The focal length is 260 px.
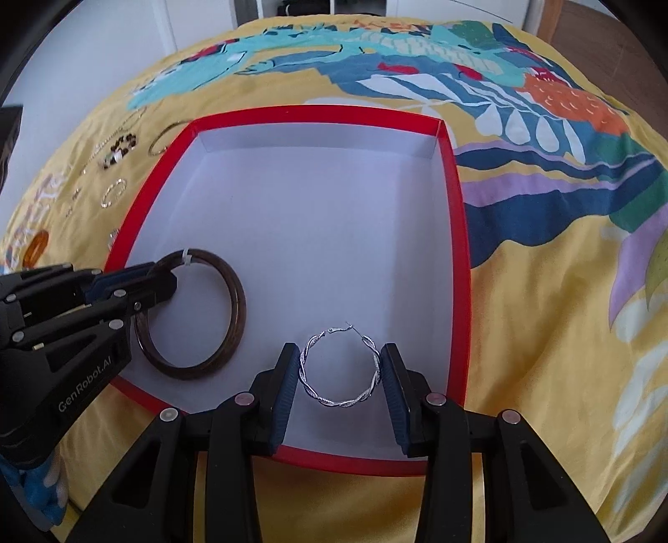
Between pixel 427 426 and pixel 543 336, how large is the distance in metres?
0.109

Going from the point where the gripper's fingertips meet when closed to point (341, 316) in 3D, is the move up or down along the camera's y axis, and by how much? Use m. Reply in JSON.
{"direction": "up", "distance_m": 0.020}

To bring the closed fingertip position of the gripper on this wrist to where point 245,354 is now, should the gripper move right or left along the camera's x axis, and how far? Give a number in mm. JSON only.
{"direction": "left", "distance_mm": 50}

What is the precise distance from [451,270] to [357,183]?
92 mm

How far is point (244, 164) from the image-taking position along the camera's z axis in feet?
0.595

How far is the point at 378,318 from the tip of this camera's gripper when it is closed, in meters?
0.027

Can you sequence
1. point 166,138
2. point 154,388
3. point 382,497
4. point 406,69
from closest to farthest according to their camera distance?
point 382,497 → point 154,388 → point 166,138 → point 406,69

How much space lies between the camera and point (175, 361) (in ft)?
0.394

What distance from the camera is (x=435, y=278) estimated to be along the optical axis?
13.5 centimetres

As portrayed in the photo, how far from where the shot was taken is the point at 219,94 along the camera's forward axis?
256 mm

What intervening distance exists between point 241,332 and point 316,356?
0.042 m

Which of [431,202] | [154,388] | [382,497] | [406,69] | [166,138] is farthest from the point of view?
[406,69]

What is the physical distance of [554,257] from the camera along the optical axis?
0.136 m

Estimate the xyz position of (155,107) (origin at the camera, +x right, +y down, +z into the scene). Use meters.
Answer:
(-0.306, -0.294, 0.265)

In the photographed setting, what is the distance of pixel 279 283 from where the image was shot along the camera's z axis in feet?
0.463

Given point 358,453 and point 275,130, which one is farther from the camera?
point 275,130

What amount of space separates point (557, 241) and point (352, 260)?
15.6cm

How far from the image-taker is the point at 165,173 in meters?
0.152

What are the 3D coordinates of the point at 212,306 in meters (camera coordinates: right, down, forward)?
(-0.073, 0.012, 0.134)

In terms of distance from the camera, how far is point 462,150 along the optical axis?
0.613 ft

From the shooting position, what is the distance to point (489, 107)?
0.741 feet

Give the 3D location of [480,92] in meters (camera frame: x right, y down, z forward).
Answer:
(0.196, -0.268, 0.244)

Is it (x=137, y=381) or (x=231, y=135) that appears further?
(x=231, y=135)

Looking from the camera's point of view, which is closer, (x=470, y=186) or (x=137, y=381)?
(x=137, y=381)

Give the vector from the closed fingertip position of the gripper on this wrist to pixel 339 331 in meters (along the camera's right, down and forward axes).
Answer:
(-0.001, -0.013, 0.001)

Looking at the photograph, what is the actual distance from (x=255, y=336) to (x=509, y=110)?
38.9 centimetres

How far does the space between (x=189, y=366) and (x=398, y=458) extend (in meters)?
0.120
